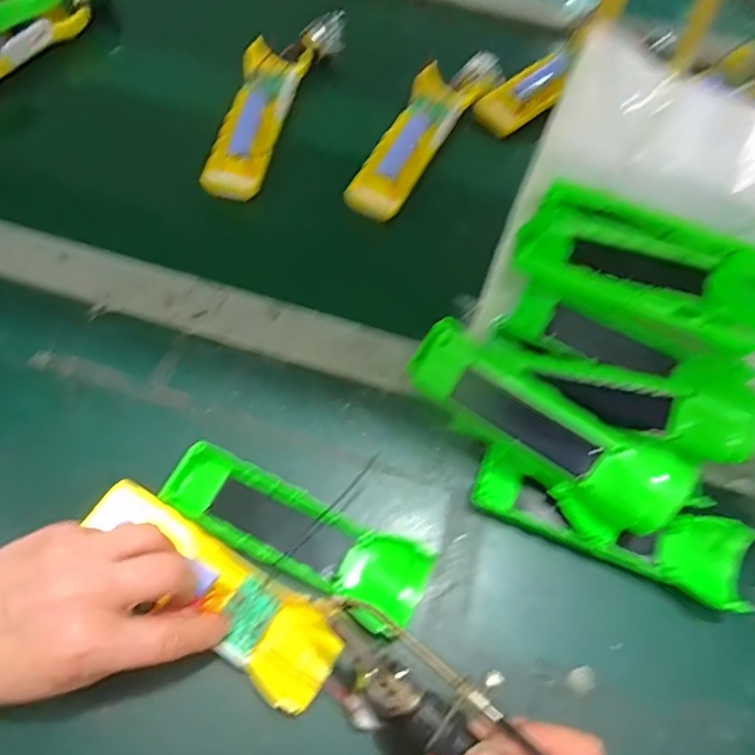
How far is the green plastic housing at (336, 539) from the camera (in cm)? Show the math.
Edges: (170, 473), (424, 592)
Real span ≈ 16.7 cm
Span in the image = √((424 − 170)² + (592 − 473)²) = 280 px
Focal length ≈ 590 px
Depth = focal length × real span / span in the image = 590 × 16.7 / 280 = 35.2 cm
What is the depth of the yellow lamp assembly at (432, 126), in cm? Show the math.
Edges: (481, 51), (354, 211)
Real span ≈ 17.6 cm
Span in the image = √((481 − 354)² + (211 − 51)²) = 204 px
Depth = focal length × real span / span in the image = 590 × 17.6 / 204 = 50.9 cm
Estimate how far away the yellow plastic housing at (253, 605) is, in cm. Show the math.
Edges: (115, 483), (324, 684)
Real span ≈ 16.2 cm
Span in the image = √((324 − 115)² + (684 − 483)²) = 290 px
Depth = focal length × real span / span in the image = 590 × 16.2 / 290 = 33.0 cm
